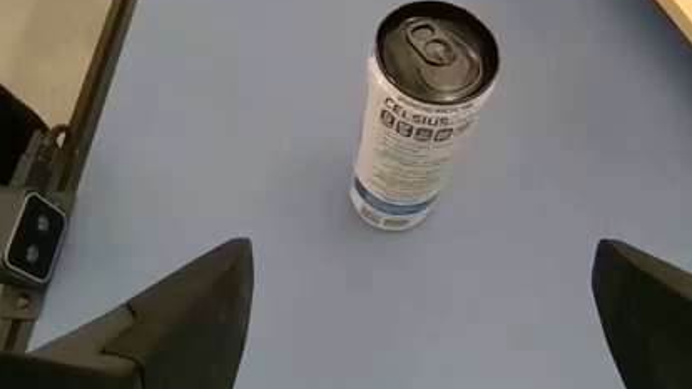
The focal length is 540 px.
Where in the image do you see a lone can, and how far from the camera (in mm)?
[423,117], 227 mm

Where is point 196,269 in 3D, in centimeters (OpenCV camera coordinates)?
(-2.4, 1.2, 8.9)

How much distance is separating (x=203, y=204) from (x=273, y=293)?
7.4 cm

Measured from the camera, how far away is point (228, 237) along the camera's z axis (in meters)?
0.347

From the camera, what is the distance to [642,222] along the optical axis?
364mm

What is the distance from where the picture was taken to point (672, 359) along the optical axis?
7.9 centimetres

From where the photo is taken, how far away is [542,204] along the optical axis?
36.6 centimetres

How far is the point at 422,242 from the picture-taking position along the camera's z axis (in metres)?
0.351

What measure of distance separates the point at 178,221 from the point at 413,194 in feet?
0.499

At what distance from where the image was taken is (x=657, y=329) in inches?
3.22

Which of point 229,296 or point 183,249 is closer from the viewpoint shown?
point 229,296

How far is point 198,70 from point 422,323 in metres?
0.235

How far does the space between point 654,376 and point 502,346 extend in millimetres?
257

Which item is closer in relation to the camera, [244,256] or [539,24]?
[244,256]

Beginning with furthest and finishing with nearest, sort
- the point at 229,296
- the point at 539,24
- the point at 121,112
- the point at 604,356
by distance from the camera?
the point at 539,24
the point at 121,112
the point at 604,356
the point at 229,296

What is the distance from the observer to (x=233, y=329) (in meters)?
0.094

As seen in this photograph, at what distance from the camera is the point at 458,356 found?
1.067ft

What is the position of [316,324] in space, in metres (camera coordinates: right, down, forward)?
(-0.017, 0.078, 0.329)
